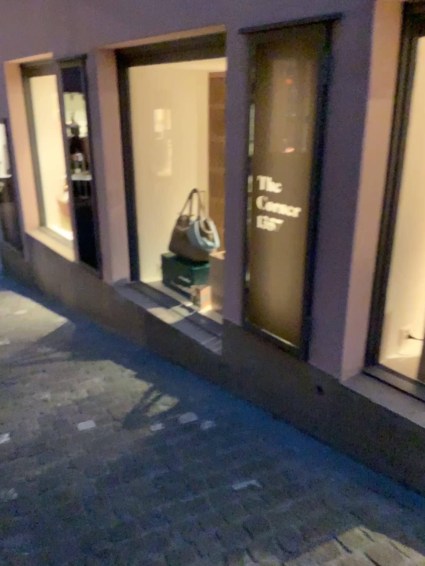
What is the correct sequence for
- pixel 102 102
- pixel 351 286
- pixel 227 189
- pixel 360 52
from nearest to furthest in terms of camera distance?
pixel 360 52 < pixel 351 286 < pixel 227 189 < pixel 102 102

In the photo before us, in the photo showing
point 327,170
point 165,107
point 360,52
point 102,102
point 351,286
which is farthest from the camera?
point 165,107

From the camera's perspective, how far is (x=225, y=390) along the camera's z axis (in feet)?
9.76

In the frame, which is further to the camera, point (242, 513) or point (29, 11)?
point (29, 11)

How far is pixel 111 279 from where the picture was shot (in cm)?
406

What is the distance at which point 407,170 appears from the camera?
7.43ft

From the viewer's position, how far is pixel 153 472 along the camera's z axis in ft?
7.31

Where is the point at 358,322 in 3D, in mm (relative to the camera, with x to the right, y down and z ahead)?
(636, 173, 2259)

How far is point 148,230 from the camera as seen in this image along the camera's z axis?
13.8 feet

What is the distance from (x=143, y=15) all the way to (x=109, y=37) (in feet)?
1.58

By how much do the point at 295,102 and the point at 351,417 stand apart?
1.34 metres

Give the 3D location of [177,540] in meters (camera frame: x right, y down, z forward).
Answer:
(-0.12, 0.91, 1.83)

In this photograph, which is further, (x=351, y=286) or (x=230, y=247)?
(x=230, y=247)

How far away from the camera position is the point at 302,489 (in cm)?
206

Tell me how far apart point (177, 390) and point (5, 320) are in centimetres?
244

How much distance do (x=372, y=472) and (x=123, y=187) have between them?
2.75 meters

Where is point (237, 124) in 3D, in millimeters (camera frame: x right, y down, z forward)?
(118, -743, 2425)

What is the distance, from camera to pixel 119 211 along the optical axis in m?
4.01

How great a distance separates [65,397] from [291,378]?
137 cm

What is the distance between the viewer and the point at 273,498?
6.58 ft

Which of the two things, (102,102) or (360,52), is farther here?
(102,102)

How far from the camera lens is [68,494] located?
6.99ft

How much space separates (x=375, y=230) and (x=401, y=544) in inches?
46.2
